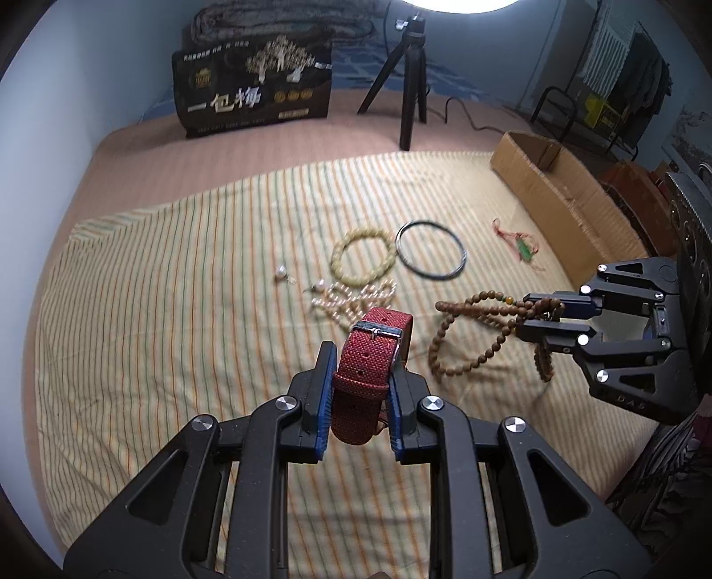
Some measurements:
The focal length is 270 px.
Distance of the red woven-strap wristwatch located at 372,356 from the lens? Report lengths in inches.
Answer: 3.9
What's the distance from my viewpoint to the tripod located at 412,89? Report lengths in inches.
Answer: 12.0
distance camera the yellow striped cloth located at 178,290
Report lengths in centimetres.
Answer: 19.9
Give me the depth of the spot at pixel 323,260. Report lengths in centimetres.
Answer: 23.2
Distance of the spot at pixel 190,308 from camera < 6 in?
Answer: No
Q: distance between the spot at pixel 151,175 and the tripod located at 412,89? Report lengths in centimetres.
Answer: 37.5
